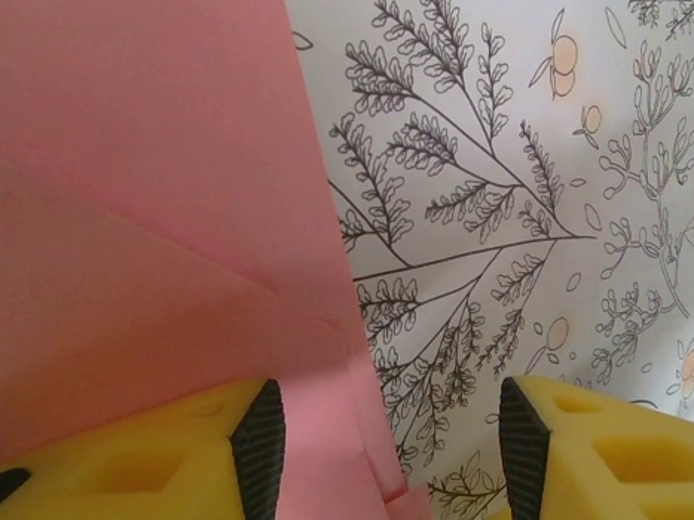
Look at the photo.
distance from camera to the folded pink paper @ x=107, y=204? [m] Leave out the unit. 0.074
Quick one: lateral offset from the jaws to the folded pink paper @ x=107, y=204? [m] 0.037 to the left
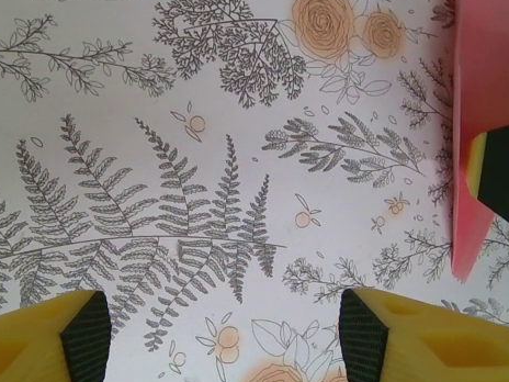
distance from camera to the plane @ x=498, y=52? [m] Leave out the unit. 0.261
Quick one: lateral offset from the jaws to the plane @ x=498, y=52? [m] 0.171 to the right
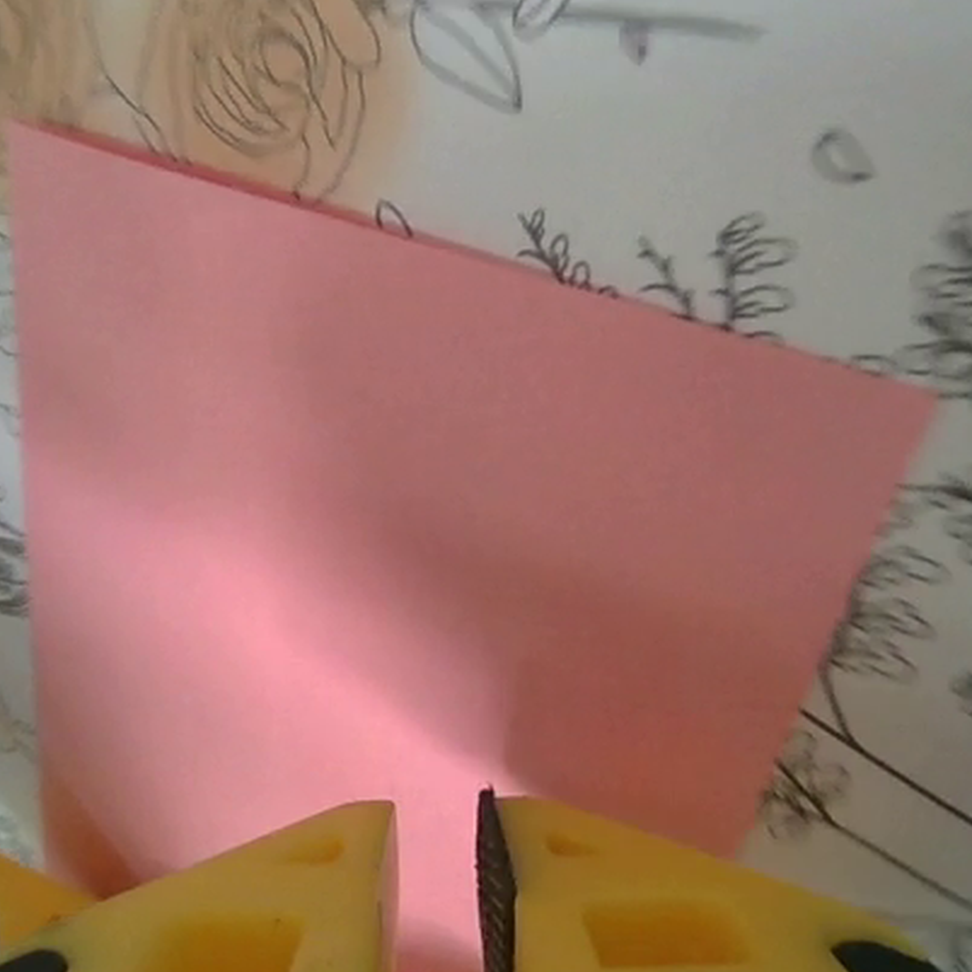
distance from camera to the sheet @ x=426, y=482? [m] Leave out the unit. 0.093
